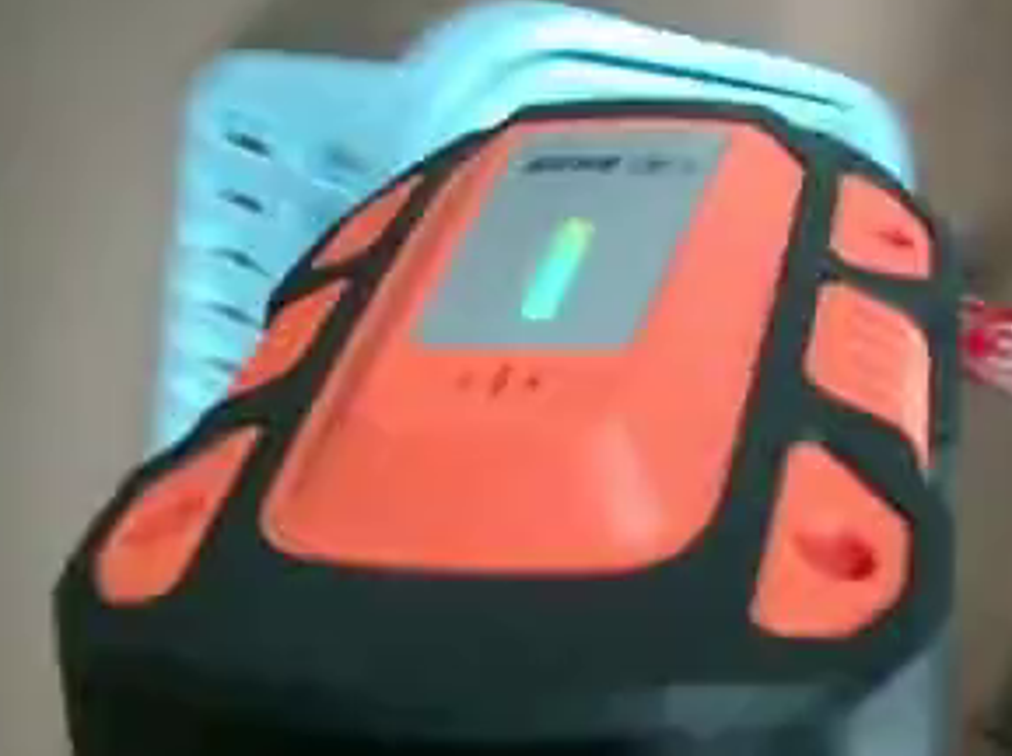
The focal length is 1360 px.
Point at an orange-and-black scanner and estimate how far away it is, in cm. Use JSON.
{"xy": [502, 663], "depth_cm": 7.9}
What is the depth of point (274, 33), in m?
0.499
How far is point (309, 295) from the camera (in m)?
0.119
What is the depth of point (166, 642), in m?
0.082
